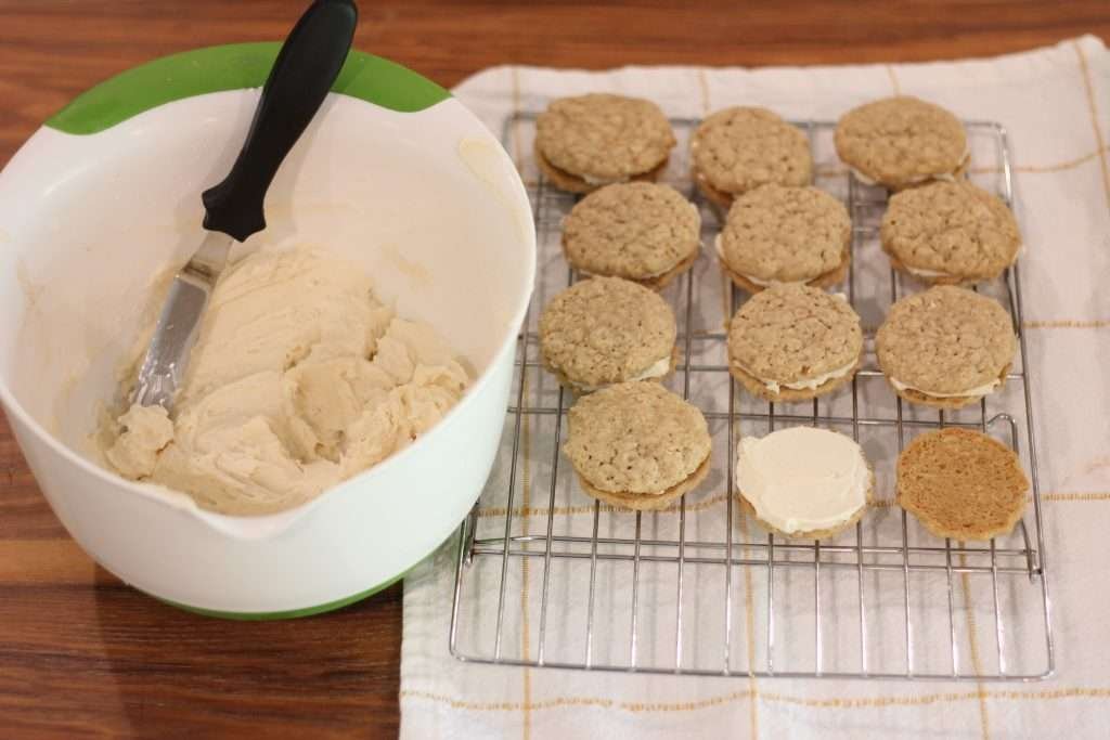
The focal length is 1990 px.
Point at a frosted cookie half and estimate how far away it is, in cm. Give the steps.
Position in the image: (803, 481)
Edge pixels: (736, 468), (872, 494)
Apparent span = √((872 − 736)² + (494 − 468)²) = 138 px
Physical span ≈ 6.1 cm
Depth = focal length × physical span / apparent span = 1990 × 6.1 / 138 = 88.0 cm
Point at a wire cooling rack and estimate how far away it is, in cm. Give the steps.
Position in the image: (707, 540)
Edge pixels: (463, 526), (1035, 487)
Apparent span = √((1035 − 463)² + (526 − 487)²) = 573 px
Physical span ≈ 25.7 cm
Depth = focal length × physical span / apparent span = 1990 × 25.7 / 573 = 89.3 cm
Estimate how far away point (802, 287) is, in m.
0.954
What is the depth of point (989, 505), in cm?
88.5
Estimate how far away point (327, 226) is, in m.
0.931
